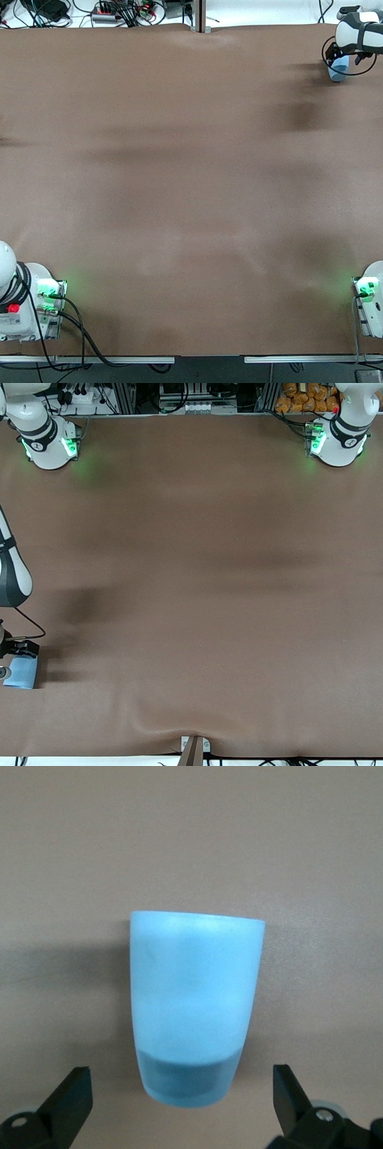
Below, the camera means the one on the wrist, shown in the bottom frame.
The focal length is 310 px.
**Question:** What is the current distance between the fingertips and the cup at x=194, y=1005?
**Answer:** 0.040 m

